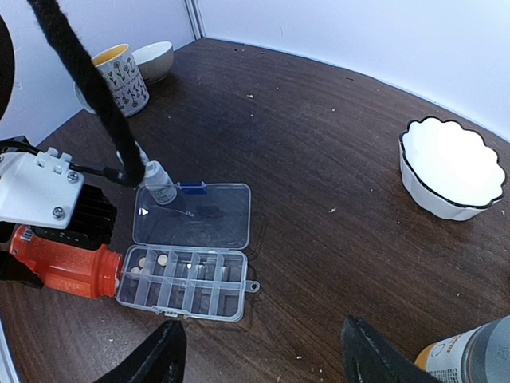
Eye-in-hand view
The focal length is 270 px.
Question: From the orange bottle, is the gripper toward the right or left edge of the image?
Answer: Right

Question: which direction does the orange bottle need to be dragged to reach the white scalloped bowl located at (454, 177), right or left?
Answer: Right

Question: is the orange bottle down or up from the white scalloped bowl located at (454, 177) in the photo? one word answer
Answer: Down

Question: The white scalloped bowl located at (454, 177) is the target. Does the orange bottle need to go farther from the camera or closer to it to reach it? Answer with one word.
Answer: Farther

